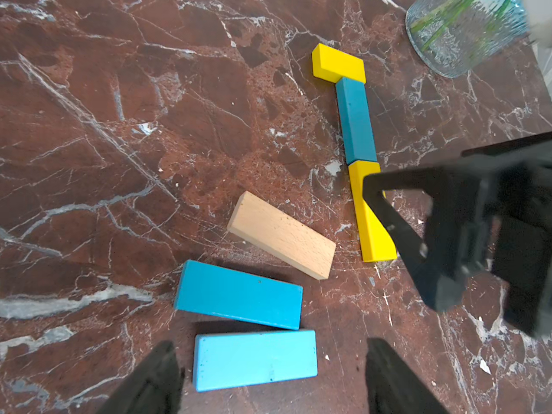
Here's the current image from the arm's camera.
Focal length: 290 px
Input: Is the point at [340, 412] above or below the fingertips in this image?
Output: below
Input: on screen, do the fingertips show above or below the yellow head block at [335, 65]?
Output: below
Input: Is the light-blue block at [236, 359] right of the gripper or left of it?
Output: left
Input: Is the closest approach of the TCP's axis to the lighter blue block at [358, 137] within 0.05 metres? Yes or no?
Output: no
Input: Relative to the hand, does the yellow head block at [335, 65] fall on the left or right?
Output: right
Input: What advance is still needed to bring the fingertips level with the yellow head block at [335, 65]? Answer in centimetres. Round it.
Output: 27 centimetres
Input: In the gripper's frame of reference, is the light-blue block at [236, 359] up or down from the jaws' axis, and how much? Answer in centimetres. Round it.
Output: down by 9 centimetres
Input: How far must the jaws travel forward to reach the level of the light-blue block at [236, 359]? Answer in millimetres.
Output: 61 millimetres
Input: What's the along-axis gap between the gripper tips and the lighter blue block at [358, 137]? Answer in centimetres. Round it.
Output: 22 centimetres
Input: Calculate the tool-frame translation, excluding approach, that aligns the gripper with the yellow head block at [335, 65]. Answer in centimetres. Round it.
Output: right by 7 centimetres, then up by 6 centimetres
